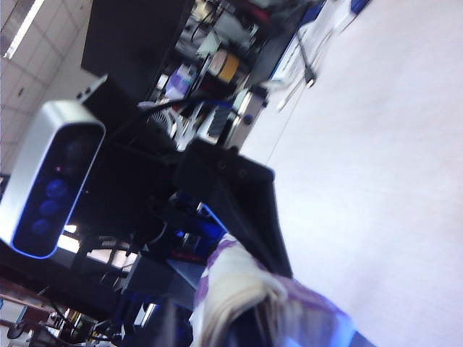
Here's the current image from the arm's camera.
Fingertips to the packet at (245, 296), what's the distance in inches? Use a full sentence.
From the end effector fingertips to the packet at (245, 296) it is 0.6 inches.
